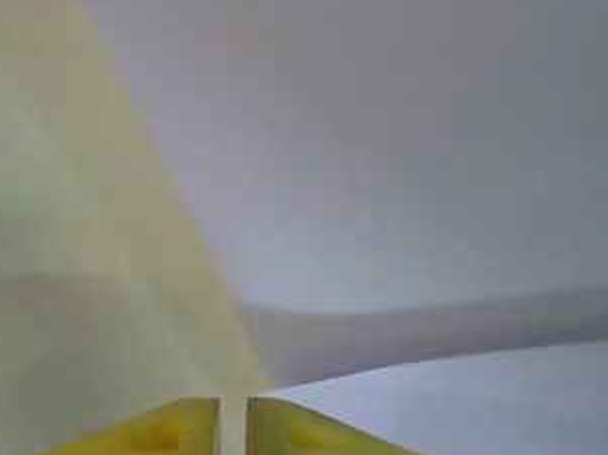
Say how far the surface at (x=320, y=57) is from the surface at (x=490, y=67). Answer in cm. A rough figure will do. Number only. 3
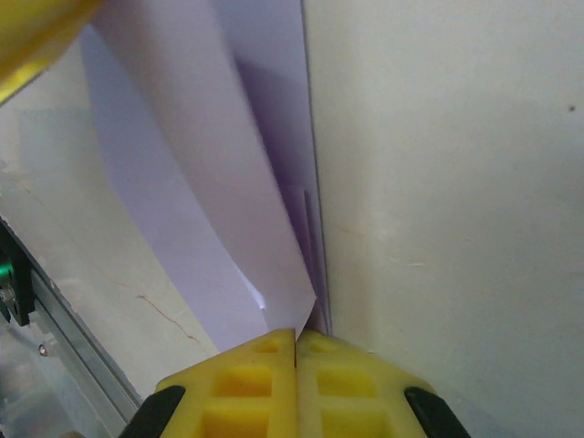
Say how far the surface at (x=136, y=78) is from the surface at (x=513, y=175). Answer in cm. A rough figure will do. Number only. 10
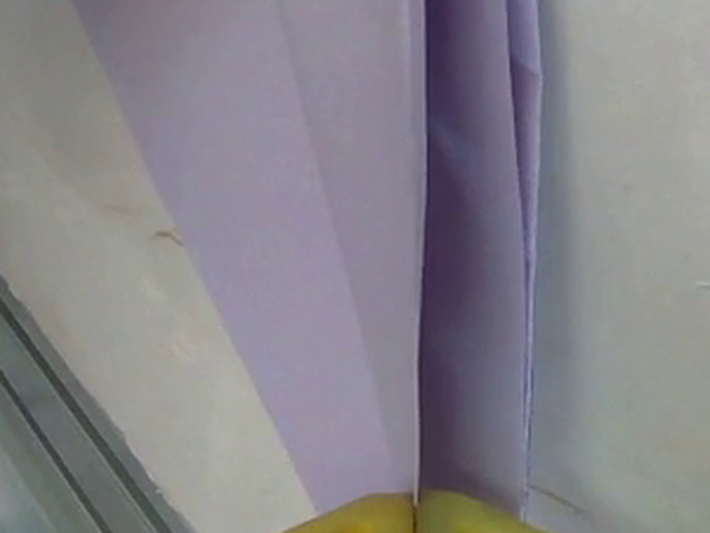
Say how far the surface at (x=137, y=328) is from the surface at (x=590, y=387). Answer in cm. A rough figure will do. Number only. 12
